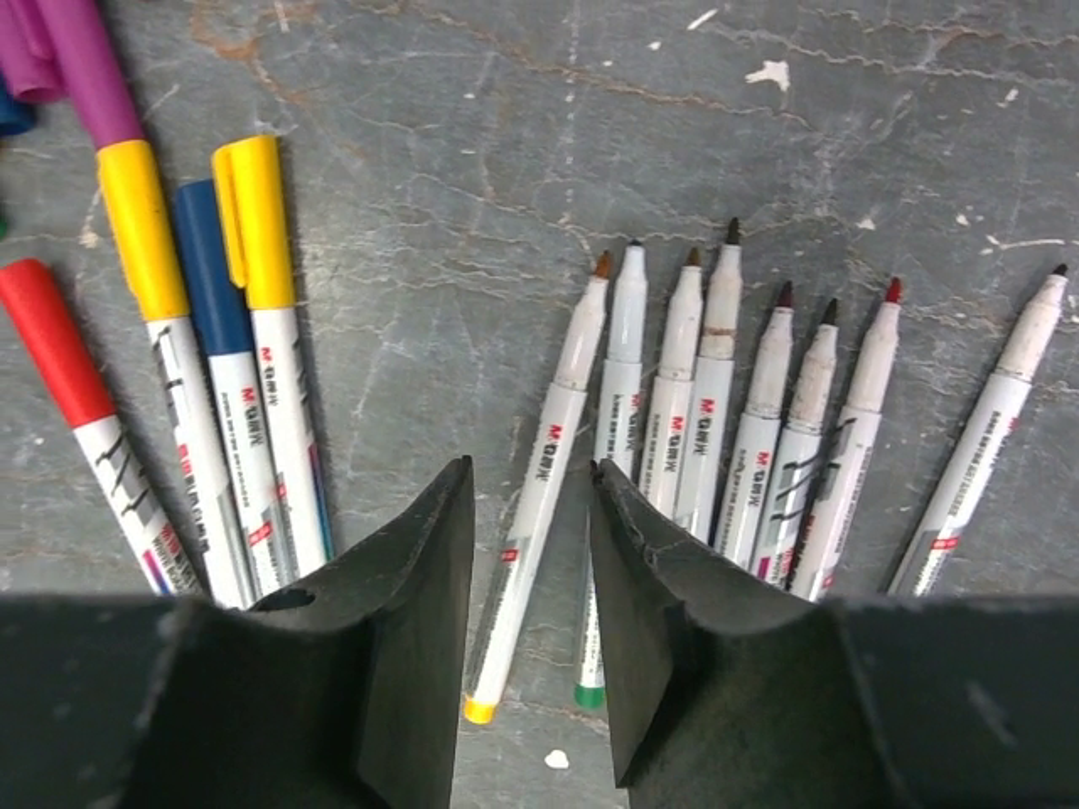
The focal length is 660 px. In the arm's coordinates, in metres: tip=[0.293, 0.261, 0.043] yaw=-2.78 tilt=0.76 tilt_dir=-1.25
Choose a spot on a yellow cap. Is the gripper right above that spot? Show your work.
Yellow cap: at (128, 181)
Where the gripper would land: (527, 459)
Gap right in the picture ≈ -0.094 m
Gap up in the picture ≈ 0.069 m
Picture right, in the arm's axes = (cos(yaw), sin(yaw)) = (cos(-2.78), sin(-2.78)) = (-0.935, -0.354)
Picture up, in the arm's axes = (-sin(yaw), cos(yaw)) = (0.354, -0.935)
Move = gap right × picture right + gap up × picture up = -0.094 × (-0.935, -0.354) + 0.069 × (0.354, -0.935) = (0.112, -0.031) m
Target = tip + move = (0.293, 0.261) + (0.112, -0.031) = (0.405, 0.230) m
Distance to move = √(0.112² + (-0.031)²) = 0.116 m
Lined up (within 0.02 m)? 0.116 ≥ 0.02, so no
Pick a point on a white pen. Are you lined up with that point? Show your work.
White pen: at (998, 408)
Where the gripper would land: (527, 459)
Gap right in the picture ≈ 0.128 m
Gap up in the picture ≈ 0.013 m
Picture right, in the arm's axes = (cos(yaw), sin(yaw)) = (cos(-2.78), sin(-2.78)) = (-0.935, -0.354)
Picture up, in the arm's axes = (-sin(yaw), cos(yaw)) = (0.354, -0.935)
Move = gap right × picture right + gap up × picture up = 0.128 × (-0.935, -0.354) + 0.013 × (0.354, -0.935) = (-0.115, -0.057) m
Target = tip + move = (0.293, 0.261) + (-0.115, -0.057) = (0.178, 0.204) m
Distance to move = √((-0.115)² + (-0.057)²) = 0.128 m
Lined up (within 0.02 m)? 0.128 ≥ 0.02, so no
